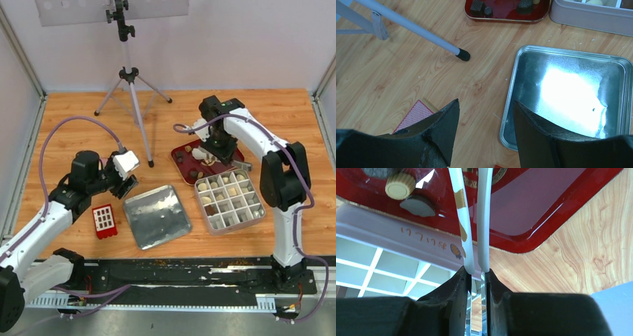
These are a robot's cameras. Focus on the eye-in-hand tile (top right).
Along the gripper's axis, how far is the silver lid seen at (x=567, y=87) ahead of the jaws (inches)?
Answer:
around 3.1 in
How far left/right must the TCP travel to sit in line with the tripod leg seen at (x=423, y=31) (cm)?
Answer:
9.7 cm left
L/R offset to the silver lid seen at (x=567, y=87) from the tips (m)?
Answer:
0.138 m right
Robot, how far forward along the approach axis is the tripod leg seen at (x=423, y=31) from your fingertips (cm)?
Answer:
around 12.9 cm
